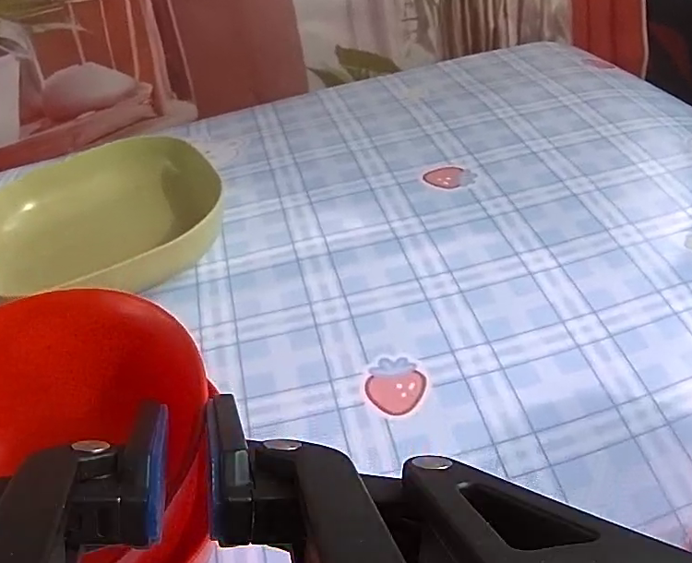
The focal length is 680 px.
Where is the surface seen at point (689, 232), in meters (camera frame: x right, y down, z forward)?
(0.182, -0.023, 0.329)

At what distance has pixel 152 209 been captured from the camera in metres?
0.405

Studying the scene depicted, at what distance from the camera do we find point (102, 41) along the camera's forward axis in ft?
1.891

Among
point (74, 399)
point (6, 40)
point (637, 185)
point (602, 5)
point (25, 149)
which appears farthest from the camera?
point (602, 5)

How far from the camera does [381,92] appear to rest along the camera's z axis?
51.2cm

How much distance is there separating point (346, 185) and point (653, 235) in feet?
0.587

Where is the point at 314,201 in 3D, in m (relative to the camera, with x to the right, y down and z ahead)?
(-0.018, -0.045, 0.393)

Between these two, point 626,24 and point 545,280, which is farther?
point 626,24

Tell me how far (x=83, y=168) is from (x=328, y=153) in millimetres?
159

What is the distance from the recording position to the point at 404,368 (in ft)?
0.930

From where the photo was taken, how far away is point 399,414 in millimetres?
264

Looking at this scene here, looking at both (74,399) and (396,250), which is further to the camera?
(396,250)

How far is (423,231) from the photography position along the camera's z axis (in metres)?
0.358

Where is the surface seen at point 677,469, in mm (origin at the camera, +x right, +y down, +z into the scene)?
(124, 67, 226)

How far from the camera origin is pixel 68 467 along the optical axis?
0.282ft

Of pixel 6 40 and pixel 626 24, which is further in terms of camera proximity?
pixel 626 24

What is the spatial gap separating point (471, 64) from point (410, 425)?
0.367 m

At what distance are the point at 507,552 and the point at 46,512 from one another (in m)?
0.053

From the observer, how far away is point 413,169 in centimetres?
40.9

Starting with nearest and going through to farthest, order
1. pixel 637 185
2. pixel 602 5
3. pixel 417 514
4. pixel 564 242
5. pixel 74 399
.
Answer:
pixel 417 514 < pixel 74 399 < pixel 564 242 < pixel 637 185 < pixel 602 5

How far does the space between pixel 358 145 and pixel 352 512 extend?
379 mm

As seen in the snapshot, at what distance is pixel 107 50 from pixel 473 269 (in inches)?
16.89

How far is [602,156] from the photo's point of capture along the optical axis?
0.395 metres
